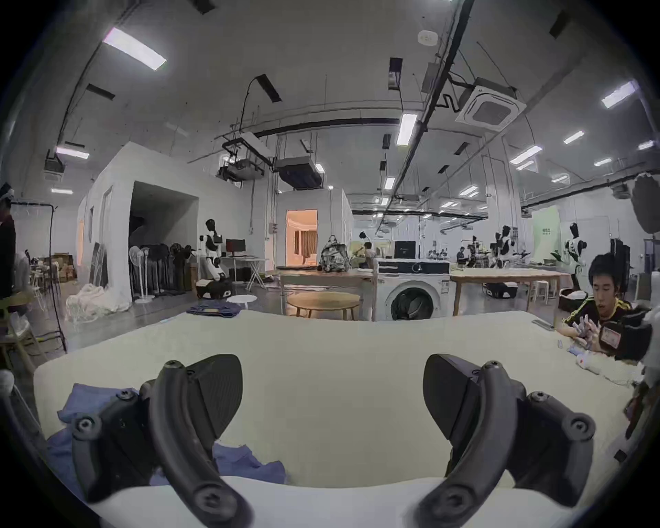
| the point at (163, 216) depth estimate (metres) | 4.4 |
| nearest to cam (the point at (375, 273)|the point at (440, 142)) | point at (375, 273) |
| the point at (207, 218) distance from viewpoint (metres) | 4.5 |
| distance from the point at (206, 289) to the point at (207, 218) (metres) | 2.4 |
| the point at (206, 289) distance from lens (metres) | 3.2 |
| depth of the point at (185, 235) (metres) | 4.2 |
